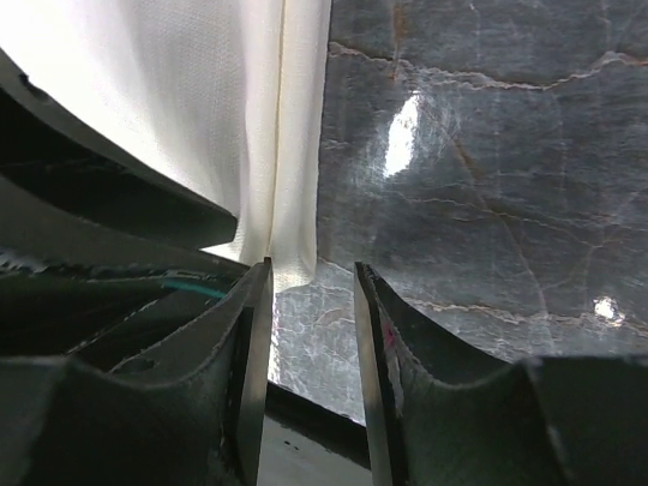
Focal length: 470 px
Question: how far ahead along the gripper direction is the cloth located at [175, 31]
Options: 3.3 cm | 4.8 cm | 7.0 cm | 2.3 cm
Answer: 7.0 cm

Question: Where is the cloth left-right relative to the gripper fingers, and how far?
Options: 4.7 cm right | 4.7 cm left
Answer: 4.7 cm left

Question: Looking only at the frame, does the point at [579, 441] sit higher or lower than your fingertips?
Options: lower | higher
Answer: lower

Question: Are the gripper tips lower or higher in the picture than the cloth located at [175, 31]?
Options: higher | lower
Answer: lower

